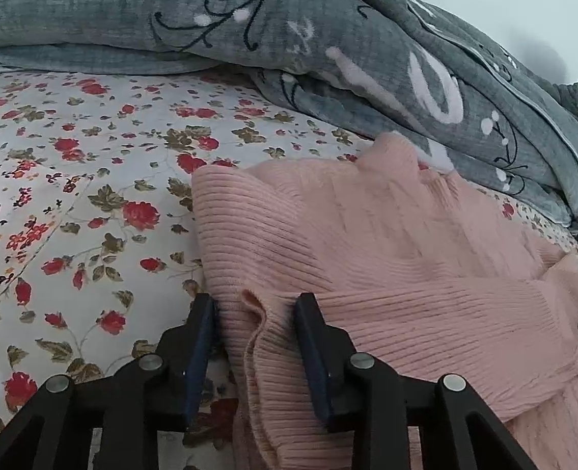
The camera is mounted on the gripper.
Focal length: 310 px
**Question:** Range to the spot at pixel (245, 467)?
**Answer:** Approximately 8.4 cm.

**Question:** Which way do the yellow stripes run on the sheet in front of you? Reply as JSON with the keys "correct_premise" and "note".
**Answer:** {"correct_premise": false, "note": "The sheet has no yellow stripes; it is pale with red flowers and small leaves."}

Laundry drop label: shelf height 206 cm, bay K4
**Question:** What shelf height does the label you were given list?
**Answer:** 206 cm

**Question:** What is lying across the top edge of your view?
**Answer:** A bunched grey-blue patterned quilt

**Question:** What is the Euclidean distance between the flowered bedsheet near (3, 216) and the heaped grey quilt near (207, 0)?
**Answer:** Approximately 24.0 cm.

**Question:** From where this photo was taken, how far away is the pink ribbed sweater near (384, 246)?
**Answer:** Approximately 18.6 cm.

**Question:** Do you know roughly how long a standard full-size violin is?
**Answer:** A full-size violin is about 60 centimetres long.

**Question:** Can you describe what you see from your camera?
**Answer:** A rumpled, dull pink garment lies on a pale sheet printed with red flowers, with a bunched grey-blue quilt behind it. My two dark gripper fingers reach in from the bottom, close to the folds of the garment.

